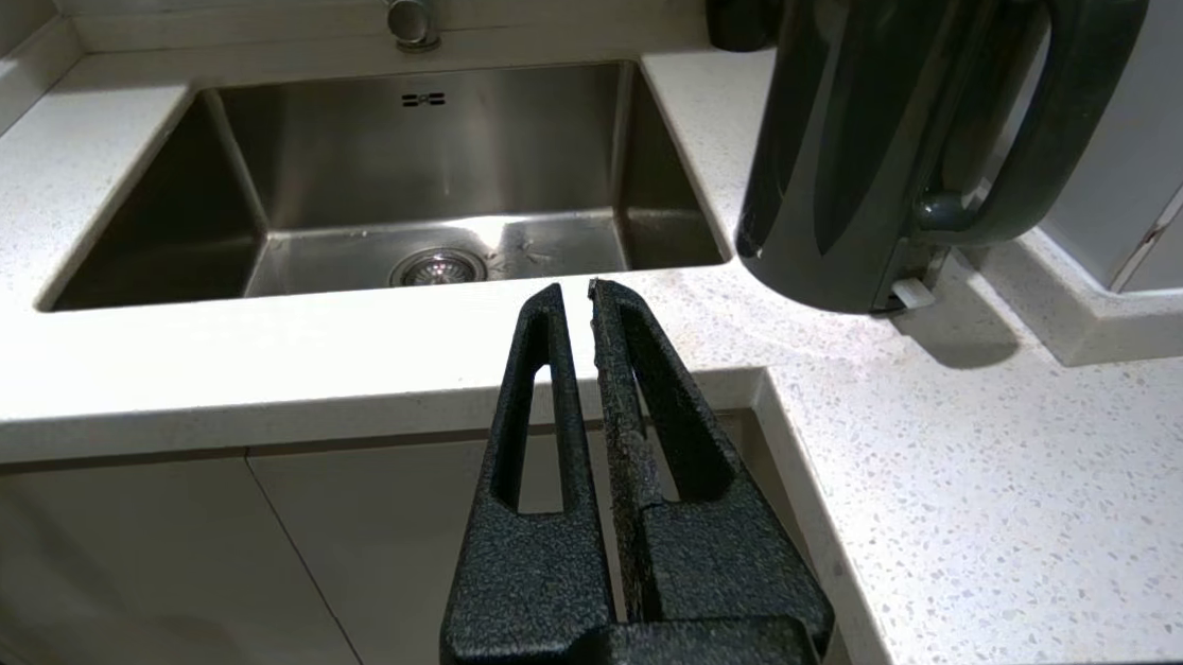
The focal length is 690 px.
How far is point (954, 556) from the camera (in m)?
0.323
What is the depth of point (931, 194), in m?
0.373
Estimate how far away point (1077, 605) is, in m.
0.303
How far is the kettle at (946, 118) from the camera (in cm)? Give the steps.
Real size: about 15.6 cm
Edge pixels: (772, 81), (1085, 148)
Size in pixels = sqrt((1085 - 772)^2 + (148 - 81)^2) = 320 px
Distance = focal length * real size / size in pixels = 690 * 15.6 / 320 = 33.6 cm
